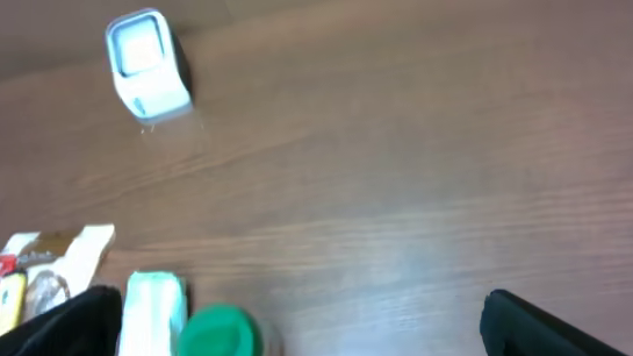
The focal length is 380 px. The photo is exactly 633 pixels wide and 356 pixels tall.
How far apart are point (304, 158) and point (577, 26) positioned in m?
0.38

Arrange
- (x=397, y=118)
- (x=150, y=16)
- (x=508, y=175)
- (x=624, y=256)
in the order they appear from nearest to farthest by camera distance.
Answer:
(x=624, y=256) → (x=508, y=175) → (x=397, y=118) → (x=150, y=16)

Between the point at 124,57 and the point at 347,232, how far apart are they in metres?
0.39

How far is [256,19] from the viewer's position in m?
0.61

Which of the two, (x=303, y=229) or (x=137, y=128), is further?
(x=137, y=128)

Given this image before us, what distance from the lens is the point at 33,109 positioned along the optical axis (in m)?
0.62

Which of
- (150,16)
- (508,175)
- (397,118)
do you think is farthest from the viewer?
(150,16)

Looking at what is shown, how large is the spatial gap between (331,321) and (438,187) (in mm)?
178

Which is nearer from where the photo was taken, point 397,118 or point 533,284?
point 533,284

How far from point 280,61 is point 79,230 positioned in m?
0.36

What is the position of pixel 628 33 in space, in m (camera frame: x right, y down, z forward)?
(0.374, -0.173, 0.456)

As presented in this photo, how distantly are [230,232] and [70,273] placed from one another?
192mm

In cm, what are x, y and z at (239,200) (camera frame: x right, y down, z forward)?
(-9.3, 2.7, 45.2)

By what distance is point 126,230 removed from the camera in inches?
18.26

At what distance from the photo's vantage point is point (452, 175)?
41.4 centimetres

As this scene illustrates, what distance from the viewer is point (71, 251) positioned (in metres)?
0.45

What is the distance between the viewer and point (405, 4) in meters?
0.56

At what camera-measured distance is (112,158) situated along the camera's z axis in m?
0.53

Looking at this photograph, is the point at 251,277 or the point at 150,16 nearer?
the point at 251,277

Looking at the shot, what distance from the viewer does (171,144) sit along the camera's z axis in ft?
1.70

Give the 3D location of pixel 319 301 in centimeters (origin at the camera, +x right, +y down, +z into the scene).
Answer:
(0.3, 12.3, 37.8)

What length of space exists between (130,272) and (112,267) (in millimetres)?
29

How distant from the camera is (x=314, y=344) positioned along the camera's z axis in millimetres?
360
